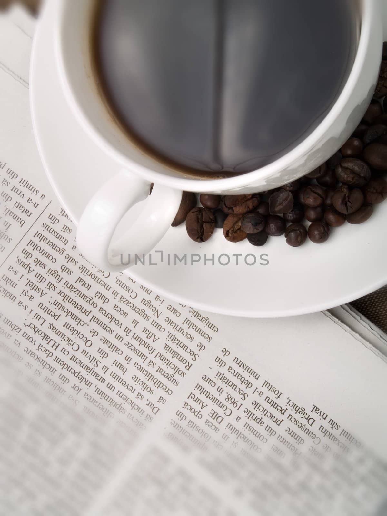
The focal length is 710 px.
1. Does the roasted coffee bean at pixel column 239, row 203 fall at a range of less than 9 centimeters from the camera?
no
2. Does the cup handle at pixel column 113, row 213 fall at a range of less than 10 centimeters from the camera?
no
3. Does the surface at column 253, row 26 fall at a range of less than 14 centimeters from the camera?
no
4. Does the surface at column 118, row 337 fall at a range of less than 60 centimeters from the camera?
yes
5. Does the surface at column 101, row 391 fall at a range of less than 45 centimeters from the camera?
yes
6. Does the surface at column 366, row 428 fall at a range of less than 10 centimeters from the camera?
no
